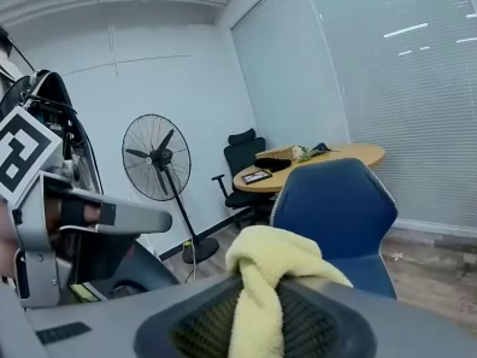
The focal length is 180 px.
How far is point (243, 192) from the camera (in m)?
1.804
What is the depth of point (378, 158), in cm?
80.4
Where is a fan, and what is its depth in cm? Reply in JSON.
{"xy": [157, 154], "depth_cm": 140.5}
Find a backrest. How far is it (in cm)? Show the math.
Pixel: (242, 148)
Opposite edges: (225, 157), (265, 143)
Size in the image = √((265 - 225)² + (157 - 143)²) = 42 px
Real size ≈ 49.4 cm
Depth = focal length × real size / size in the image = 180 × 49.4 / 42 = 211.7 cm
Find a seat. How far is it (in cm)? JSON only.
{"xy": [336, 204], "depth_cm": 63.1}
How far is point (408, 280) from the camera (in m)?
0.828
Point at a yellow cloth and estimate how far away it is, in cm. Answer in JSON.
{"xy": [266, 253], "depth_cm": 9.6}
